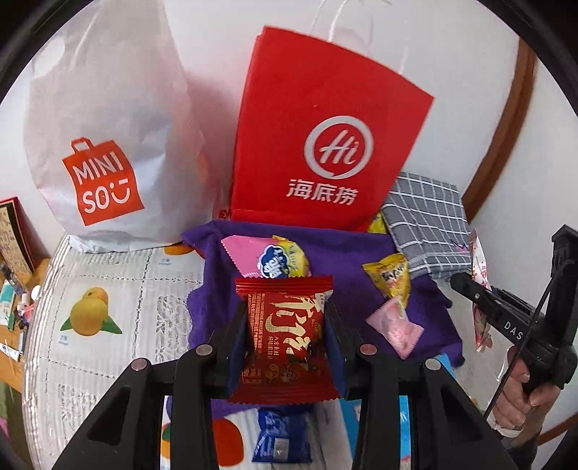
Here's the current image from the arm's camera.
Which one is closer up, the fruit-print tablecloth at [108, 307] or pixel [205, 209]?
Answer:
The fruit-print tablecloth at [108, 307].
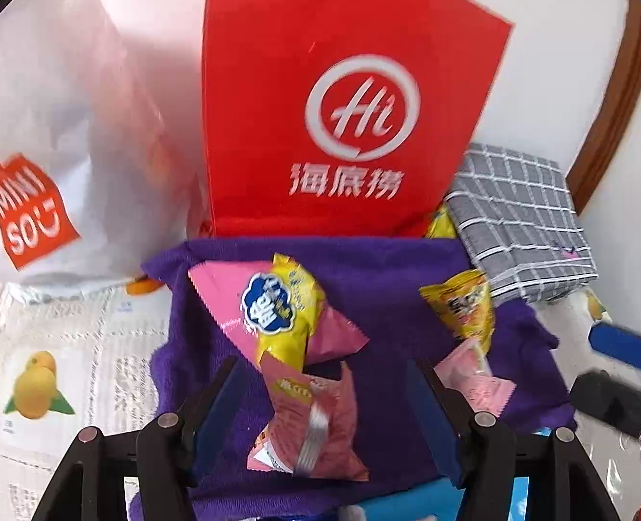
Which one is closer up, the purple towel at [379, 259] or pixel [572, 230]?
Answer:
The purple towel at [379, 259].
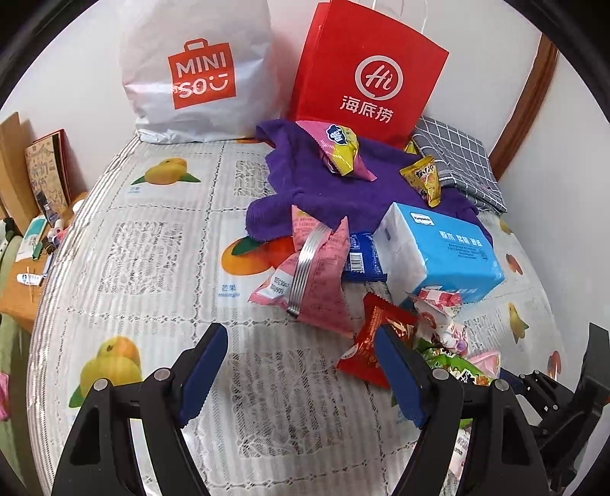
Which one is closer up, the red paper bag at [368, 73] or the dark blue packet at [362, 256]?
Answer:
The dark blue packet.
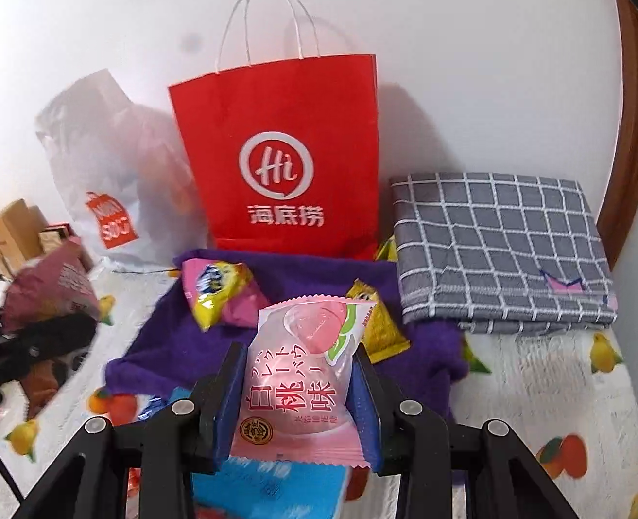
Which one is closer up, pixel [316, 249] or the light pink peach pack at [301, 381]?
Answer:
The light pink peach pack at [301, 381].
